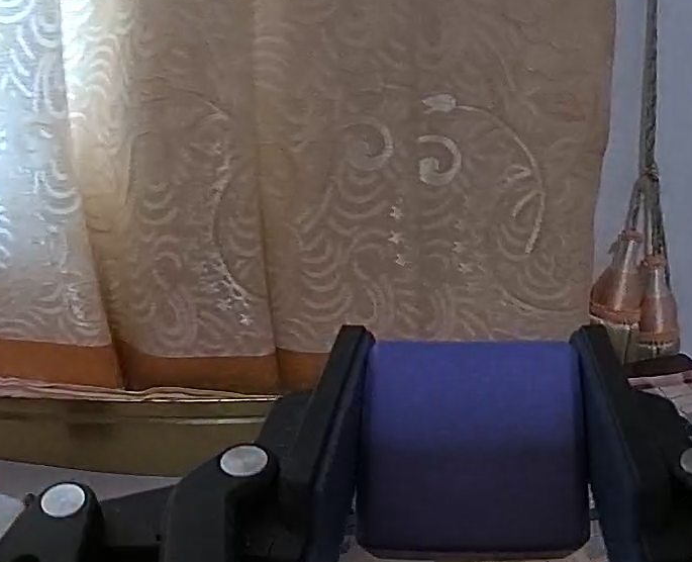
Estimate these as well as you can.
Question: How far away does the spot at x=387, y=275 sit from the point where this was shot?
Answer: approximately 368 millimetres

Question: From this vantage point, how far off is the spot at x=169, y=301?
Answer: approximately 367 millimetres

Question: How much distance separates the camera from the purple block at x=469, y=457?
Answer: approximately 98 millimetres

Question: Find the depth of the spot at x=526, y=375.
Answer: approximately 104 millimetres

Question: Is the spot at x=349, y=82 farther from the camera than the spot at x=686, y=537?
Answer: yes

Question: Distance from camera to the spot at x=389, y=228: does it exceed 800 millimetres?
Answer: no

Question: Depth reading at the spot at x=315, y=91?
Answer: approximately 321 millimetres

